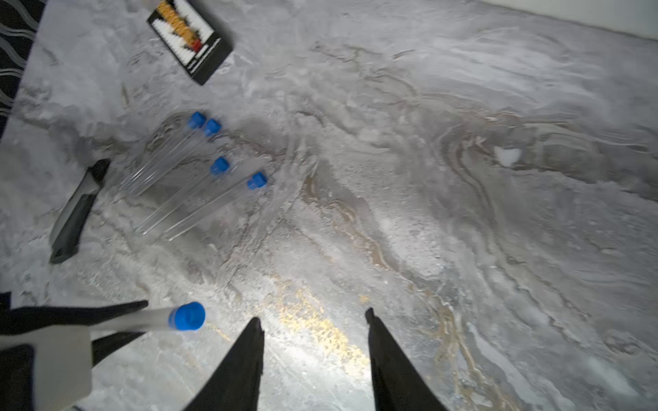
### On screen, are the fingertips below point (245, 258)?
Yes.

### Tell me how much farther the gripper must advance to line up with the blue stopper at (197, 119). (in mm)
Around 256 mm to go.

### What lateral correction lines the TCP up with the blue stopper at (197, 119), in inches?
About 6.5 in to the left.

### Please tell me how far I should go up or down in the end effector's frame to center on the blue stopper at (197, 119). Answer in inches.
Go 1.7 in up.

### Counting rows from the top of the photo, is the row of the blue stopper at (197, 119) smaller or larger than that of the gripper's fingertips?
The row number is smaller for the blue stopper at (197, 119).

